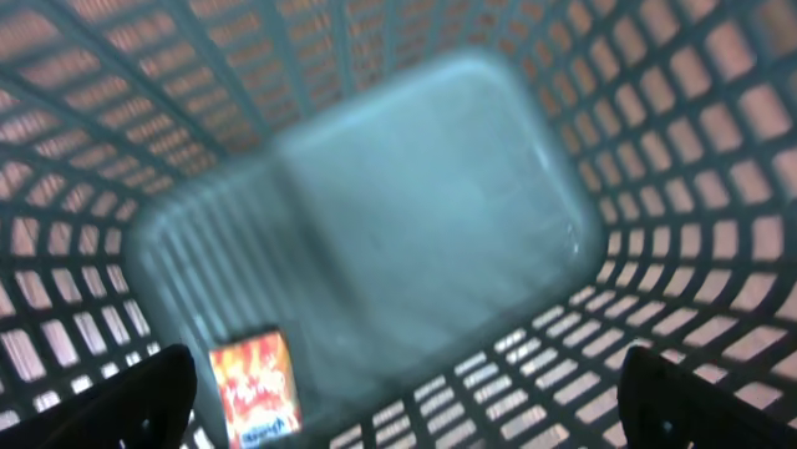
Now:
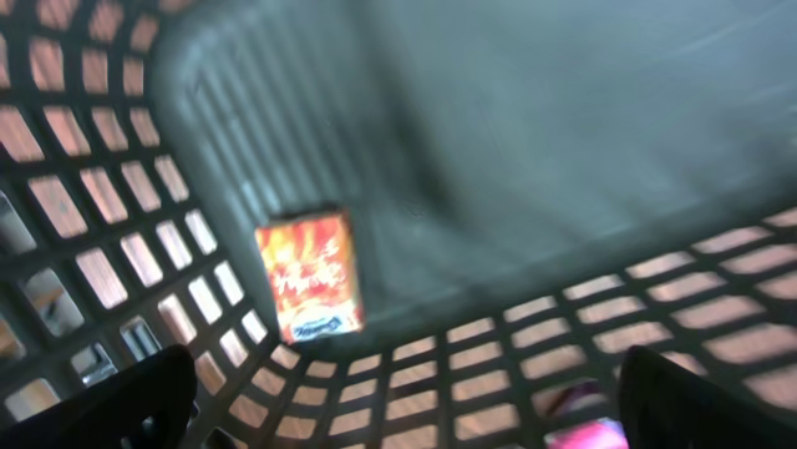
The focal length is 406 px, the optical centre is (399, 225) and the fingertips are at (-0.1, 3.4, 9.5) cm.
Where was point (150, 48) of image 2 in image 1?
[128, 220]
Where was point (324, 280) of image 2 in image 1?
[268, 386]
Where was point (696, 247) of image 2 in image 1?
[530, 323]
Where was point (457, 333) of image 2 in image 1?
[378, 415]
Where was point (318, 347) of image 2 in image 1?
out of view
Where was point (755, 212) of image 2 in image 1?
[562, 295]
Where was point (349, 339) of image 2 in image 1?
[288, 443]
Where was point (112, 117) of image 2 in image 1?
[95, 273]
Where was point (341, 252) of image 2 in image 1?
[281, 362]
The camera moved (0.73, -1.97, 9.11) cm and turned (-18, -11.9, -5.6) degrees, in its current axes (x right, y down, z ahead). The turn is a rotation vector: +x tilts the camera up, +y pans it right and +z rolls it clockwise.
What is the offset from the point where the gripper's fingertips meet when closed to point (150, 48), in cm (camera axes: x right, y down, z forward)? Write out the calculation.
In image 1: (128, 220)
Lens distortion: small
Without the rotation = (128, 220) rotated by (18, 11.9, 5.6) degrees = (232, 73)
Parallax in x = 232 - 150 = 82 px
Pixels from centre = 232 - 399 = -167 px
Depth = (focal length * move right - pixels from centre * move ahead) / parallax = (406 * 0.73 - (-167) * 9.11) / 82 = (296.38 - (-1521.37)) / 82 = 1817.75 / 82 = 22.2 cm
Right of the camera ≈ -13.8 cm
Down from the camera ≈ -9.8 cm
From the fingertips = (right, down, depth) - fingertips = (-13.8, -9.8, 22.2) - (-0.1, 3.4, 9.5) = (-13.7, -13.2, 12.7) cm
Would the fingertips close on that exact spot? no
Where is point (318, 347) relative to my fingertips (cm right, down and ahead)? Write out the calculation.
In image 1: out of view, so can't triangulate
Estimated depth ≈ 26.5 cm
Right of the camera = (x - centre x) * depth / focal length = (318 - 399) * 26.5 / 406 = -5.3 cm
Down from the camera = (y - centre y) * depth / focal length = (347 - 225) * 26.5 / 406 = 8.0 cm
From the fingertips = (right, down, depth) - fingertips = (-5.3, 8.0, 26.5) - (-0.1, 3.4, 9.5) = (-5.2, 4.6, 17.0) cm
Would the fingertips close on that exact spot? no
